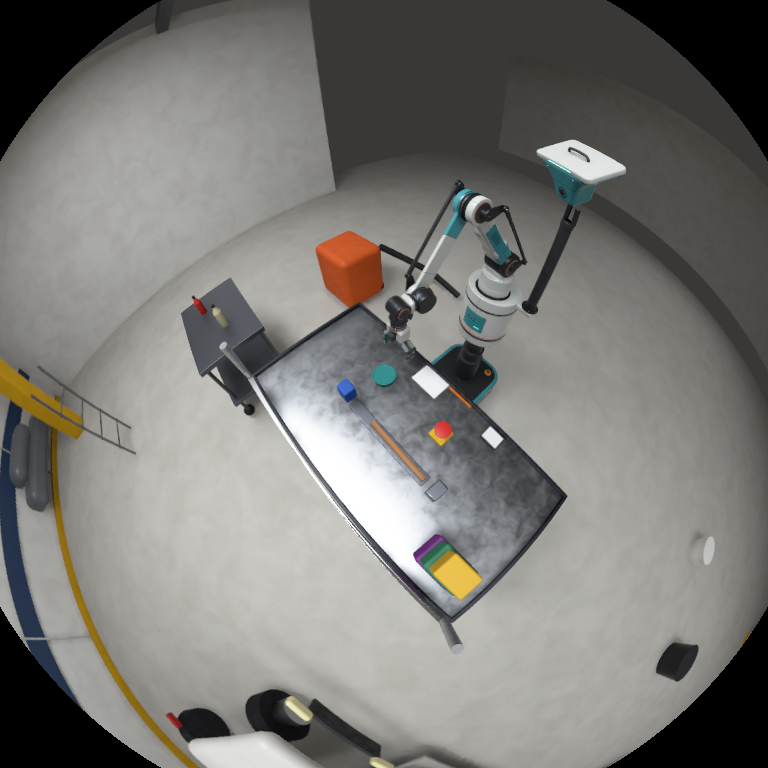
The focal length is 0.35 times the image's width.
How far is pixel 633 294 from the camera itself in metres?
2.735

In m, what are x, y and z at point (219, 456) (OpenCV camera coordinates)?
(-1.389, 0.612, 1.910)

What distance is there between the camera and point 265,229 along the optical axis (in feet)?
12.011

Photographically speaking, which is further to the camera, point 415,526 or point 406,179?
point 406,179

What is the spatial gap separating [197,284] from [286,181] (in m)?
2.350

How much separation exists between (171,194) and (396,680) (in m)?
5.999

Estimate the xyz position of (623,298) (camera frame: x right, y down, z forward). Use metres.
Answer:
(3.522, -1.257, 2.674)

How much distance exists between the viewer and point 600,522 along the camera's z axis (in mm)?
1473

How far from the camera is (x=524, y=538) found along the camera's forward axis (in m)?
0.821

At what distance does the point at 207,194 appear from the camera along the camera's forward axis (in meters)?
2.768

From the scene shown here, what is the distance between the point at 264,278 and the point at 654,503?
5.026 metres

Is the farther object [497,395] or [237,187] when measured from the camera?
[237,187]

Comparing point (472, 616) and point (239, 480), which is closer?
point (472, 616)

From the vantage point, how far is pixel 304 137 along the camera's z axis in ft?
9.897

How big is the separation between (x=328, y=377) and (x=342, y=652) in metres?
1.903

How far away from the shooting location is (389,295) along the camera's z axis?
2.660m

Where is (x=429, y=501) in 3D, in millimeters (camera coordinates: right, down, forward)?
(170, 439, 926)

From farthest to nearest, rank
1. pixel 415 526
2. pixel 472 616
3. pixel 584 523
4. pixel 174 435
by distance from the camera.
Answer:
pixel 174 435 > pixel 584 523 > pixel 472 616 > pixel 415 526

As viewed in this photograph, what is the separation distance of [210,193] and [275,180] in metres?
1.145

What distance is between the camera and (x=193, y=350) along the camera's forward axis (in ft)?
4.902

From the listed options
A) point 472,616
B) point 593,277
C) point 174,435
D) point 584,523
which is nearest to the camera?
point 472,616

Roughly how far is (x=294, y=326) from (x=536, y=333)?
7.993ft

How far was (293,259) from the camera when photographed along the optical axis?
3.106 metres
